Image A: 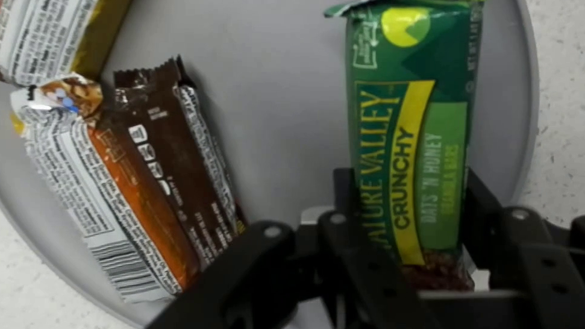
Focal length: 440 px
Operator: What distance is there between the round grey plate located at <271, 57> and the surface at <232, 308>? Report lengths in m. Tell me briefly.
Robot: Just about 0.127 meters.
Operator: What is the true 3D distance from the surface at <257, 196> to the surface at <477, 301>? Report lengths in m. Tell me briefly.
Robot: roughly 0.146 meters
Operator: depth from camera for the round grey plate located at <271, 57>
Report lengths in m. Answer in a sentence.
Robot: The depth is 0.197 meters.
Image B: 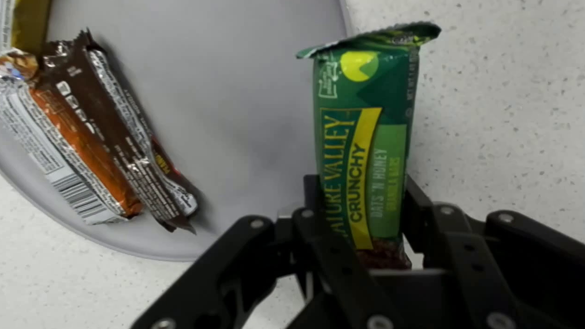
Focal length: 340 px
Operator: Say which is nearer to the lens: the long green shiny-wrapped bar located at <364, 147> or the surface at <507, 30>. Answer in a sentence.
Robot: The long green shiny-wrapped bar located at <364, 147> is closest.
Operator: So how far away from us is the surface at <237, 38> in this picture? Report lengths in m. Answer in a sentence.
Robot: Its depth is about 0.200 meters.
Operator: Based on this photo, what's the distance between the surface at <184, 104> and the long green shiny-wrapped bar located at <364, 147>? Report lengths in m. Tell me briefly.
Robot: About 0.136 meters, straight-line.
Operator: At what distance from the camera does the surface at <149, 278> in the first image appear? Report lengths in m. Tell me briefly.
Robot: About 0.224 meters.
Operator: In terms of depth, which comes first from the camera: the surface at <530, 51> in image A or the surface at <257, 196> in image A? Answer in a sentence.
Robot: The nearer one is the surface at <530, 51> in image A.
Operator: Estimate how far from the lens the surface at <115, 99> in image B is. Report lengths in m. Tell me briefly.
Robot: About 0.199 meters.
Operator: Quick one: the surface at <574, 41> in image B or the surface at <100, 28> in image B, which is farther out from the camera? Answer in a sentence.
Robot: It would be the surface at <100, 28> in image B.
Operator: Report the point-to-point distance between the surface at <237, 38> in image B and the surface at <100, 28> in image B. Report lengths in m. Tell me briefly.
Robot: About 0.085 meters apart.
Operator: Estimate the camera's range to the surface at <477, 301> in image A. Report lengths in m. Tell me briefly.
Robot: 0.091 meters, roughly.
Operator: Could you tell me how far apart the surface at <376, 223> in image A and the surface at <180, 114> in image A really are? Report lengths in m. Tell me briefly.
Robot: About 0.094 meters.
